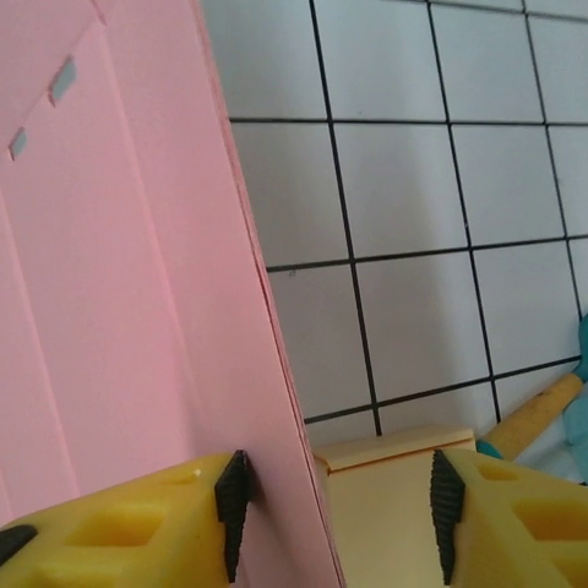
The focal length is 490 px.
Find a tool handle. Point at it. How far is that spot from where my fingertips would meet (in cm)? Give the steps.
Where the fingertips would meet: at (338, 477), depth: about 9.3 cm
Tool handle: at (520, 429), depth: about 34.4 cm
Ahead = object depth - fingertip depth = 34.4 - 9.3 = 25.1 cm
Right of the fingertips: about 13.5 cm
Down from the fingertips: about 5.9 cm
Total distance = sqrt(ahead^2 + right^2 + down^2) = sqrt(25.1^2 + 13.5^2 + 5.9^2) = 29.1 cm
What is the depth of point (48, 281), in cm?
15.0
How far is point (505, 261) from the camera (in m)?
0.380
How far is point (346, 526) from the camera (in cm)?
26.9
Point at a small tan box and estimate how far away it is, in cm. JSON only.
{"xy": [375, 478], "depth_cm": 27.8}
